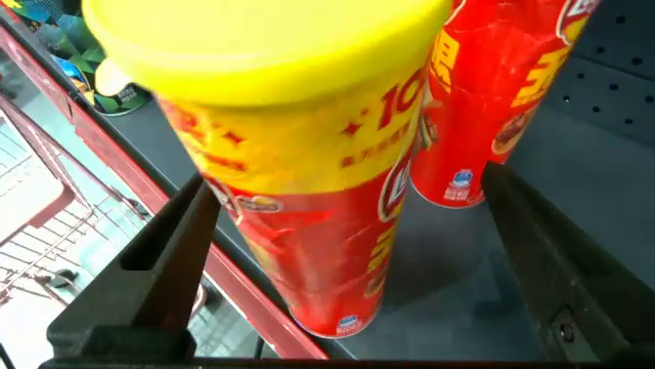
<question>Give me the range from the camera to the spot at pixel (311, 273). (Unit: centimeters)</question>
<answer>12.0 cm.</answer>
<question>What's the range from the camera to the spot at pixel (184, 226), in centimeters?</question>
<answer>8.9 cm.</answer>
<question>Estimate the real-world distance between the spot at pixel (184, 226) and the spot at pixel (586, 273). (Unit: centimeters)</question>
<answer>9.9 cm.</answer>
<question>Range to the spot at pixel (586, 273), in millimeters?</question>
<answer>77 mm.</answer>
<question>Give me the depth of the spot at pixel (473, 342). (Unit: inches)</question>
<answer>8.3 in.</answer>
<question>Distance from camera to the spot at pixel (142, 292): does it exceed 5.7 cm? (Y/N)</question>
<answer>Y.</answer>
